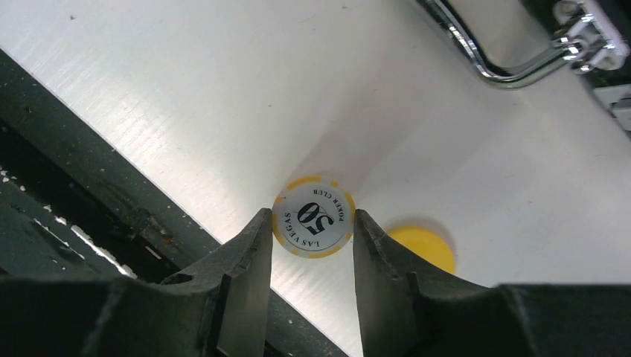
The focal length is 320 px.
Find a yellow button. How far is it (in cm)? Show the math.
Location: (419, 239)
Endpoints: (399, 227), (455, 262)
Size in the image = √((455 - 399)² + (262 - 227)²) = 66 px
Real size ≈ 3.6 cm
Depth = focal length × real size / size in the image = 320 × 3.6 / 66 = 17.5 cm
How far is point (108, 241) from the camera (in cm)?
16.1
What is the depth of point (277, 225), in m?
0.147
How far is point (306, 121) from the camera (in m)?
0.154
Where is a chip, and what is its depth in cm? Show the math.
Location: (314, 206)
Endpoints: (314, 175), (314, 258)
Size in the image = 258 - 175 = 83 px
Real size ≈ 3.9 cm
Depth = focal length × real size / size in the image = 320 × 3.9 / 83 = 15.0 cm
